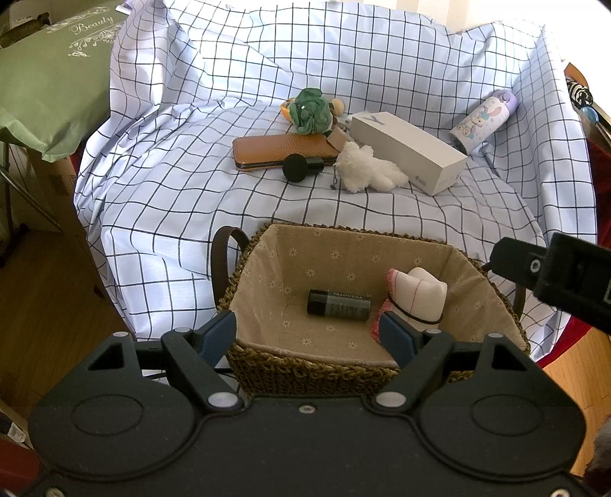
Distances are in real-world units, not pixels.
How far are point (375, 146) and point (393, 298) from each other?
0.248 metres

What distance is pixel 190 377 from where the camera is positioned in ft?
0.215

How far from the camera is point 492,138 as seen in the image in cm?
48.8

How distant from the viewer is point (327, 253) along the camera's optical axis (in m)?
0.302

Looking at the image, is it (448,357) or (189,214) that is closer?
(448,357)

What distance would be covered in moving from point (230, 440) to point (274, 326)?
0.222 meters

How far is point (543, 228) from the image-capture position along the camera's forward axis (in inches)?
12.38

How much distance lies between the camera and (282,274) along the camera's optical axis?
0.303 meters

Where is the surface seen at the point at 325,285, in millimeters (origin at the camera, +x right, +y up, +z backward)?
(19, -39, -310)

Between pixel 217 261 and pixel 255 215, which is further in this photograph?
pixel 255 215

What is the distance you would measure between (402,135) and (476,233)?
18.0cm

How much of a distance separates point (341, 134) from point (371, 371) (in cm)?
34.1

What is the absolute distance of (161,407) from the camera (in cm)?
5.2

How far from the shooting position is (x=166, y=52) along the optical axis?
0.379 metres

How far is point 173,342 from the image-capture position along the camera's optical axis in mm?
83

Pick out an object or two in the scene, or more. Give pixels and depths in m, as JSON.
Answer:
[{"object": "dark cylinder", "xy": [339, 304], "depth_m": 0.291}, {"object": "checked cloth", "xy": [172, 172], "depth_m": 0.350}, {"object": "green soft ball", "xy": [309, 111], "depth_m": 0.396}, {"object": "fluffy white plush", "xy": [369, 170], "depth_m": 0.333}]

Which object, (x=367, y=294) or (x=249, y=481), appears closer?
(x=249, y=481)

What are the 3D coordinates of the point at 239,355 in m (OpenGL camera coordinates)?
(-0.040, -0.061, -0.153)
